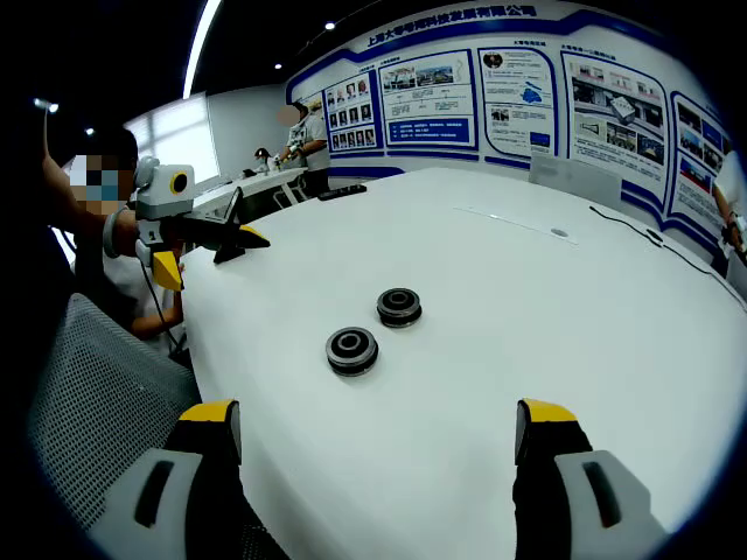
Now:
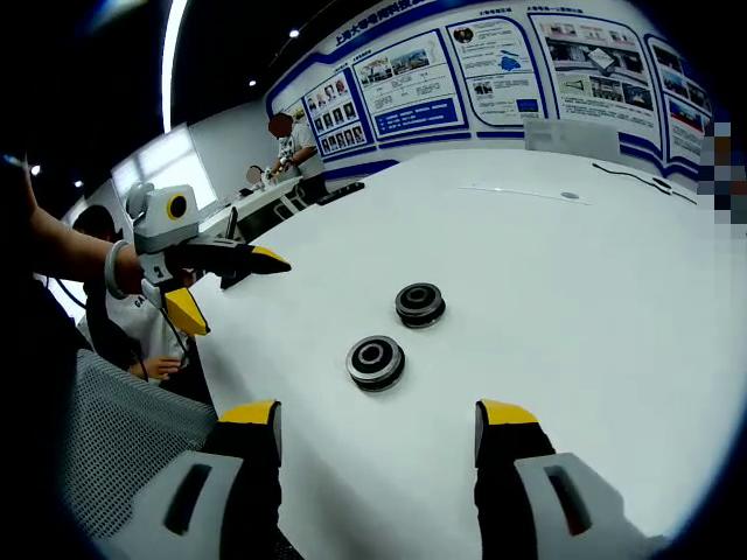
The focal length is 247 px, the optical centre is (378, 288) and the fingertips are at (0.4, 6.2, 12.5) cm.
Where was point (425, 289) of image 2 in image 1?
[406, 294]
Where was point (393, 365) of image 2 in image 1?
[368, 354]
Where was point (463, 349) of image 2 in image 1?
[433, 351]
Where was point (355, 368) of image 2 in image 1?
[333, 352]
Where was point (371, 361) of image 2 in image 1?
[349, 347]
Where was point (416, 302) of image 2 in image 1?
[396, 304]
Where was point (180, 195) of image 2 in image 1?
[183, 173]
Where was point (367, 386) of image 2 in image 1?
[341, 370]
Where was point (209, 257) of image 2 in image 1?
[200, 230]
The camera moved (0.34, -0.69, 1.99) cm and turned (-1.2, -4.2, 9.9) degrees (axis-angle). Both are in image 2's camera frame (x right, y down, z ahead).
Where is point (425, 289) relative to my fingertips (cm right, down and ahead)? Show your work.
In image 1: (406, 294)
Lens distortion: small
Corrected for the turn = (406, 294) rotated by (1.2, 4.2, -9.9) degrees = (425, 282)
Disparity in y = 282 - 289 = -7 px, too small to triangulate
Depth by eye ~ 21.6 cm
Right of the camera = (x - centre x) * depth / focal length = (425 - 378) * 21.6 / 247 = 4.1 cm
Down from the camera = (y - centre y) * depth / focal length = (289 - 288) * 21.6 / 247 = 0.1 cm
From the fingertips = (right, down, depth) - fingertips = (4.1, 0.1, 21.6) - (0.4, 6.2, 12.5) = (3.7, -6.1, 9.1) cm
Between the fingers? no
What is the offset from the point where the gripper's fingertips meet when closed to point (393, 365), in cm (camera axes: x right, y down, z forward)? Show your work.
In image 1: (368, 354)
Lens distortion: small
Corrected for the turn = (368, 354) rotated by (1.2, 4.2, -9.9) degrees = (397, 348)
Disparity in y = 348 - 365 = -17 px
Pixels from centre = 348 - 288 = 60 px
Depth = (focal length * move down - pixels from centre * move ahead) / disparity = (247 * (-0.69) - 60 * 1.99) / (-17) = (-170.43 - 119.4) / (-17) = -289.83 / (-17) = 17.0 cm
Right of the camera ~ 1.1 cm
Down from the camera ~ 5.5 cm
From the fingertips = (right, down, depth) - fingertips = (1.1, 5.5, 17.0) - (0.4, 6.2, 12.5) = (0.7, -0.7, 4.5) cm
Between the fingers? no
